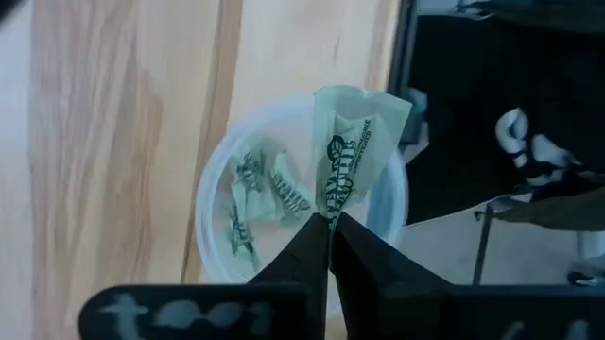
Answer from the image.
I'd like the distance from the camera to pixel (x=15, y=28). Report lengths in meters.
approximately 0.152 meters
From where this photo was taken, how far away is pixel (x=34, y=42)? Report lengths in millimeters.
approximately 155 millimeters
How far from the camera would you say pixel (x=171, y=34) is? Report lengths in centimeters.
approximately 18.3 centimeters
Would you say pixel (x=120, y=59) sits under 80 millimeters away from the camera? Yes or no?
no
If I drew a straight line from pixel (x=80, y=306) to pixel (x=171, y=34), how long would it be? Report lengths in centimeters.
approximately 16.9 centimeters
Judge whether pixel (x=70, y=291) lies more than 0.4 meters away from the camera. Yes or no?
no
